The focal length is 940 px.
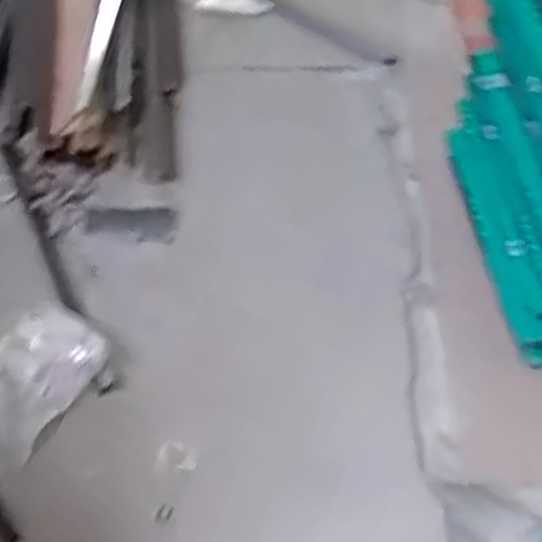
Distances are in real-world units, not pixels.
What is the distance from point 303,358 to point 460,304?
1.145ft

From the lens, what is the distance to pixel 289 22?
2.094 m

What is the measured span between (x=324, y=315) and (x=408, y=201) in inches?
14.78

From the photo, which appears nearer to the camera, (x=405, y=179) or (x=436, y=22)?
(x=405, y=179)

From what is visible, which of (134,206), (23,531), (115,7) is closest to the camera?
(23,531)

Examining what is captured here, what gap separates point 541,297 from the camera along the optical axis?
1.517m

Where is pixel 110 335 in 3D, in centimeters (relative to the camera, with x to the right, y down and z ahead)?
(-28.6, 11.5, 167.2)

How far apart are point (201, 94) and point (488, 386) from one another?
847 millimetres

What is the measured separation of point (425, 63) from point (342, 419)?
0.977 metres

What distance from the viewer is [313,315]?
165.0 cm

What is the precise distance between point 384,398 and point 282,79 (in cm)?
70.2

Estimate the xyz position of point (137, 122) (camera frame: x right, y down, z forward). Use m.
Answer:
(-0.285, -0.316, 1.980)

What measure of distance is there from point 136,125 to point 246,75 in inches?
10.08

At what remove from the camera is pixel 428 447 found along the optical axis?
5.253ft

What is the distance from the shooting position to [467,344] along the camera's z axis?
171.9 centimetres

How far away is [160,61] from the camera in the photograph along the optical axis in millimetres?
2108

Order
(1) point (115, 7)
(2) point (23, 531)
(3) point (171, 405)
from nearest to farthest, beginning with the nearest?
(2) point (23, 531)
(3) point (171, 405)
(1) point (115, 7)

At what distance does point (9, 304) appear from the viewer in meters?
1.720

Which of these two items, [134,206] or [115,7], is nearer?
[134,206]

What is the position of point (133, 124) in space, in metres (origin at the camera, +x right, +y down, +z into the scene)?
(-0.292, -0.313, 1.973)

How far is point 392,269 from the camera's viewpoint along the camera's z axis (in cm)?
174.3

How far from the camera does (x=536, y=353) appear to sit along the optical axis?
1577 mm
